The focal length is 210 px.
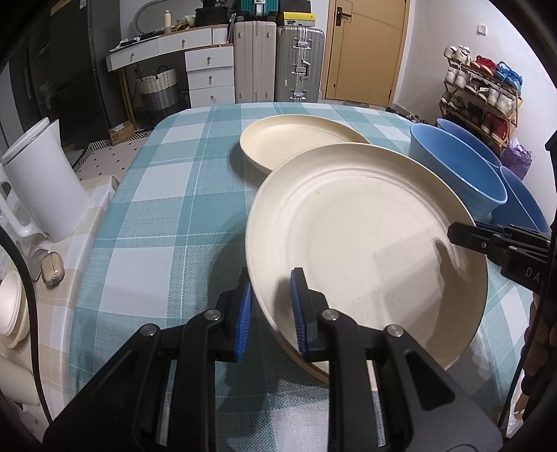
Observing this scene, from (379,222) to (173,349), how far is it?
0.19 meters

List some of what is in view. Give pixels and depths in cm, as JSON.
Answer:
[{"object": "cream plate", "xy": [366, 236], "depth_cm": 17.7}, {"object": "checked table", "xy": [157, 223], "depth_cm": 24.7}]

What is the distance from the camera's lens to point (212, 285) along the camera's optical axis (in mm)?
197

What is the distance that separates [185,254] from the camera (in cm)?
21.9

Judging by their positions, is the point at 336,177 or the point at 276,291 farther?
the point at 336,177

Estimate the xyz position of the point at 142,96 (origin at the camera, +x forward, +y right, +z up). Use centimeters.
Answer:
(149.7, -122.4, 113.9)

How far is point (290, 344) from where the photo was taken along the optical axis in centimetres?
9.6

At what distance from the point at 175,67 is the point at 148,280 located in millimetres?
2281

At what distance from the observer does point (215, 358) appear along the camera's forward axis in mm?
63

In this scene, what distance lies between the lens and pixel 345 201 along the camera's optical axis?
0.20 metres

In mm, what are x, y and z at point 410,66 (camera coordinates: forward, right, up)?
(1852, 1838, 2011)

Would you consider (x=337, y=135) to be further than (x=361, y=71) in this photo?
No

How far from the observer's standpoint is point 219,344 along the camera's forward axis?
2.61 inches

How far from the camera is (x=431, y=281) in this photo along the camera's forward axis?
14.7cm

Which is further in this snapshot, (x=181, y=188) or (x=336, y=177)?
(x=181, y=188)

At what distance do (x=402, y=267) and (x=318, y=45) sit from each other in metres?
1.95

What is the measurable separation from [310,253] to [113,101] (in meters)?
2.35

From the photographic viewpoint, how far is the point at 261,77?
156.0 centimetres
